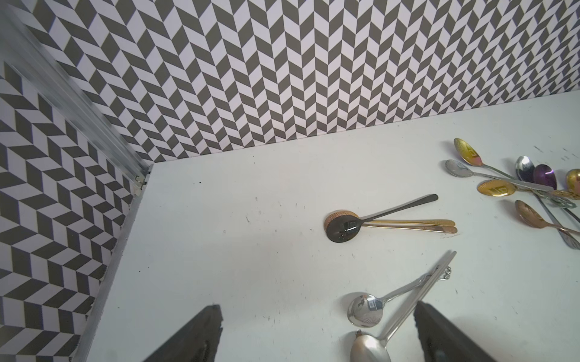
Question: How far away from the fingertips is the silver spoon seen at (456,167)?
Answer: About 43.2 centimetres.

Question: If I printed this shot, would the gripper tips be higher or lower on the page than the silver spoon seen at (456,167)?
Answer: The gripper tips are lower in the shot.

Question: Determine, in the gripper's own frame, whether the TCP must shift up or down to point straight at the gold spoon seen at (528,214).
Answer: In the tool frame, the vertical direction toward the gold spoon seen at (528,214) is down.

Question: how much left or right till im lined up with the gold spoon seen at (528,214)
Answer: Roughly 35.8 centimetres to the right.

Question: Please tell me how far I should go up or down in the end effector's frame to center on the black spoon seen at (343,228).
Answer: The up/down offset of the black spoon seen at (343,228) from the tool axis, in gripper coordinates, is 10.4 centimetres down.

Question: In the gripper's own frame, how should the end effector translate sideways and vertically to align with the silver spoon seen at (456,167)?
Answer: Move the gripper 29.5 centimetres to the right and 5.1 centimetres down.

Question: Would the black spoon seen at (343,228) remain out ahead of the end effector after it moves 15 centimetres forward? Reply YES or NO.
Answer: YES.

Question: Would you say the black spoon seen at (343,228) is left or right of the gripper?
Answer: From what I can see, right.

